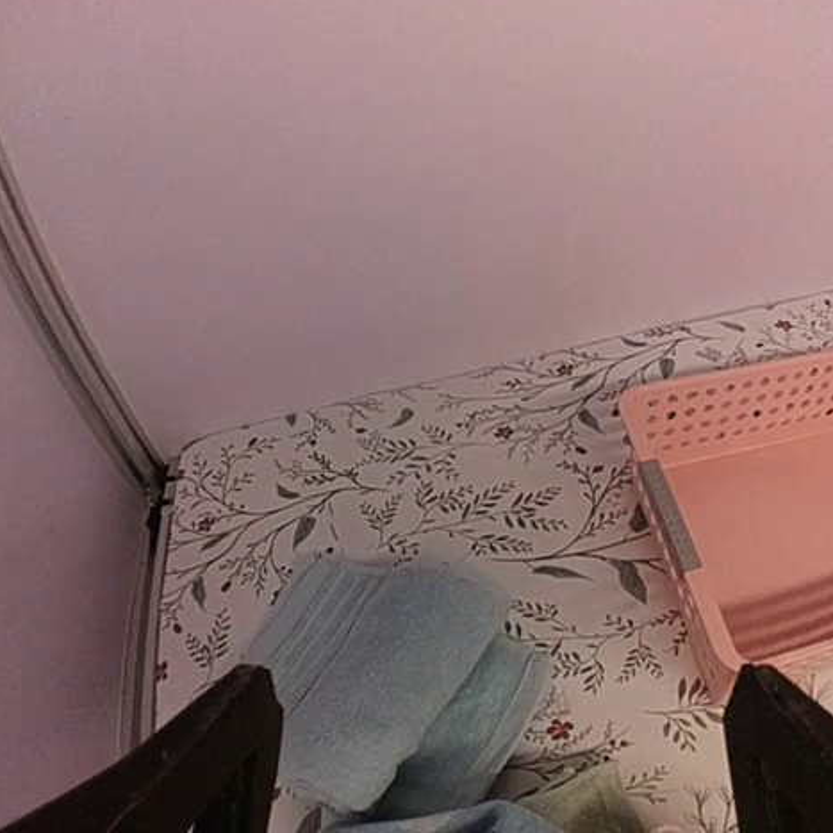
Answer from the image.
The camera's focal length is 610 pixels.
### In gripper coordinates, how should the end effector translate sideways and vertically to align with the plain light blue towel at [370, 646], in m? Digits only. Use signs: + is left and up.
0.074, -0.174

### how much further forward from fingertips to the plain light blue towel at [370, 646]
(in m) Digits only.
0.161

